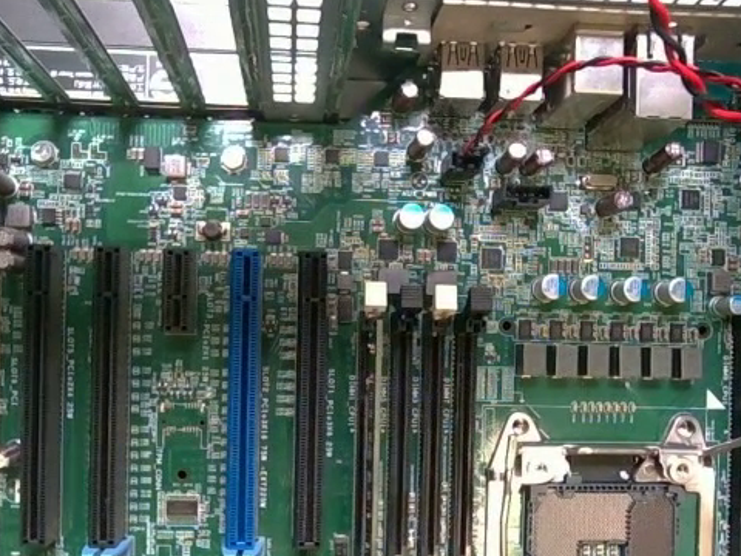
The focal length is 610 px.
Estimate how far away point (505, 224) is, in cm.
19.9
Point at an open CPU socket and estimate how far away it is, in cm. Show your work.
Location: (601, 552)
Opposite edges: (480, 550), (713, 552)
Apparent size = √((713 − 480)² + (552 − 550)²) = 233 px
Actual size ≈ 8.0 cm
Depth = focal length × actual size ÷ apparent size = 610 × 8.0 ÷ 233 = 20.9 cm
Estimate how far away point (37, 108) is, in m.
0.19
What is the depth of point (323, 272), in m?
0.19
